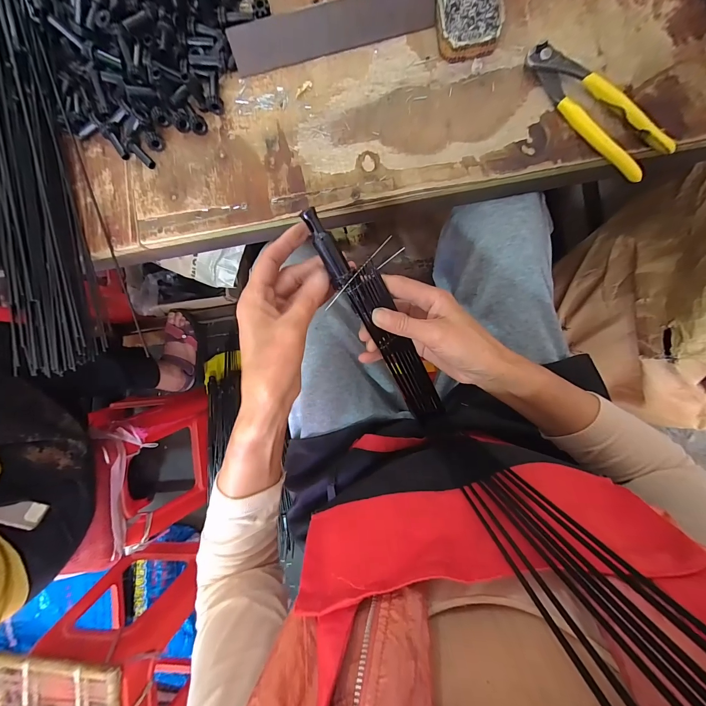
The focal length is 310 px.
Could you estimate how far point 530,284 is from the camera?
378 mm

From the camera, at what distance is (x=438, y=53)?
1.065 feet

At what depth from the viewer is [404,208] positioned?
0.984 m

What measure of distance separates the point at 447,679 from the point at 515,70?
50.3 cm

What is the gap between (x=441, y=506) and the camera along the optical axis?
238 millimetres

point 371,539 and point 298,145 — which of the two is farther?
point 298,145

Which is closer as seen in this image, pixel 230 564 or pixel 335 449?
pixel 230 564

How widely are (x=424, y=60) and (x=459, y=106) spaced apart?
6.2cm

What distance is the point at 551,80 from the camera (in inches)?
12.24

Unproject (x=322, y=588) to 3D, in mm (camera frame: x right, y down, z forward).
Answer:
(-19, 151, 198)

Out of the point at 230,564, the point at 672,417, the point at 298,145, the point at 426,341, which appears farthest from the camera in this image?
the point at 672,417

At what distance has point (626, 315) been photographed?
52.6cm

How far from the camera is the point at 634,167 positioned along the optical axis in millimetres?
292

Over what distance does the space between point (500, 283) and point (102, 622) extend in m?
1.670

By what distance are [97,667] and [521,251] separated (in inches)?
44.84

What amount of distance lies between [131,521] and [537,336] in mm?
955

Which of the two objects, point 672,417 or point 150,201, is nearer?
point 150,201

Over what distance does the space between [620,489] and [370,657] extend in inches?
7.66

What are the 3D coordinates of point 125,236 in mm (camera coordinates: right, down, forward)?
(-268, -138, 364)

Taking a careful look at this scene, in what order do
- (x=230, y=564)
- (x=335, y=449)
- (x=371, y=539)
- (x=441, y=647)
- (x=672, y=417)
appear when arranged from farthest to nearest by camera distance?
(x=672, y=417)
(x=335, y=449)
(x=230, y=564)
(x=371, y=539)
(x=441, y=647)

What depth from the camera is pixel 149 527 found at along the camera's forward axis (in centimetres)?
80.0

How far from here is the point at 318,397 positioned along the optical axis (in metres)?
0.425

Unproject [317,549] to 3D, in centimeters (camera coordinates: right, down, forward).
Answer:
(-2.6, 14.4, 22.7)
